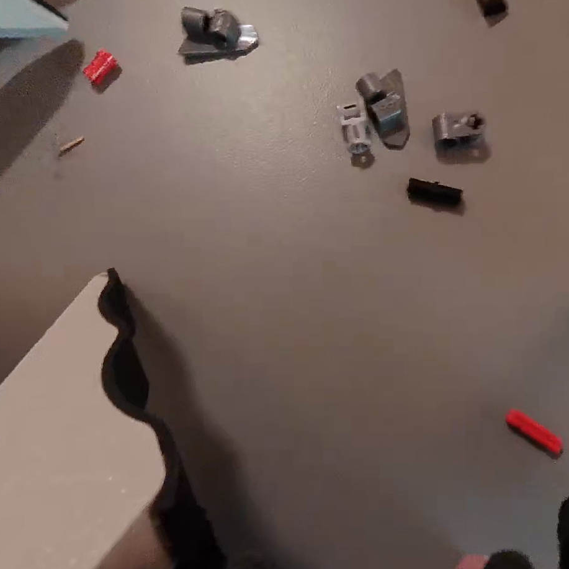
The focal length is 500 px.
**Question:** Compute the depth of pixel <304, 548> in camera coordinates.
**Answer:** Roughly 0.131 metres

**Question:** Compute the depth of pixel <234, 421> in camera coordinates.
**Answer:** Roughly 0.142 metres

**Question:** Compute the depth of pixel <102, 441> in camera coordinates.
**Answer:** Roughly 0.081 metres

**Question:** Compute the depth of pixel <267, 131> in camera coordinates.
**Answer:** Roughly 0.158 metres

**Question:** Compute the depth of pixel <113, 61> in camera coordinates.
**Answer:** Roughly 0.169 metres

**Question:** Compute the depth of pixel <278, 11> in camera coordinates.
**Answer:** Roughly 0.166 metres

